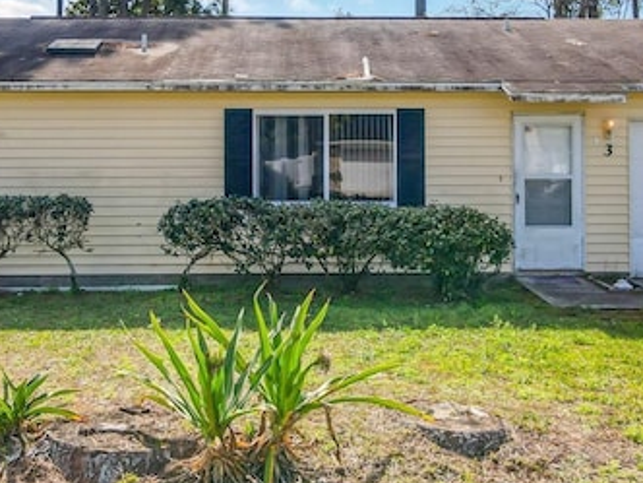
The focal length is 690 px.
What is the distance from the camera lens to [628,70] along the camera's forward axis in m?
8.99

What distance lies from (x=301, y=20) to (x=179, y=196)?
457 centimetres

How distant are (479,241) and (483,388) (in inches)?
114

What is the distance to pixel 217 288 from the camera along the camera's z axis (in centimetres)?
857

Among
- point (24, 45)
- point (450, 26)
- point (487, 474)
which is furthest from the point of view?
point (450, 26)

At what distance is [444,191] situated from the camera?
348 inches

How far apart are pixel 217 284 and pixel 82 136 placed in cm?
253

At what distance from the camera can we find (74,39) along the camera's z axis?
9.72 meters

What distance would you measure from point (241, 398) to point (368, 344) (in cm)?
258

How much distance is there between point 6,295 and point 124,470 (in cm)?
548

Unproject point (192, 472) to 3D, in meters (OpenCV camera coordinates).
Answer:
(-0.64, 1.12, 3.51)

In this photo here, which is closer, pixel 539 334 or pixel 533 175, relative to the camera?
pixel 539 334

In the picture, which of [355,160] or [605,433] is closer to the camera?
[605,433]

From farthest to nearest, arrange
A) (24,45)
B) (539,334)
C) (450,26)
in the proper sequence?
(450,26), (24,45), (539,334)

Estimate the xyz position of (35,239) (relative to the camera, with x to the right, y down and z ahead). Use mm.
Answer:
(-3457, -33, 8157)

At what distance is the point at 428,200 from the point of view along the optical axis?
880 cm

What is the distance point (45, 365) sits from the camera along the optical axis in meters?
5.36

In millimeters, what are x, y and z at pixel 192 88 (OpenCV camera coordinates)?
(-1575, -1870, 8146)

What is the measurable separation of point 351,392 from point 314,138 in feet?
14.8

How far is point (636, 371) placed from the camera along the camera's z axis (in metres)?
5.40

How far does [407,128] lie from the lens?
339 inches

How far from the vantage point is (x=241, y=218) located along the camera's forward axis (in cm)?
778
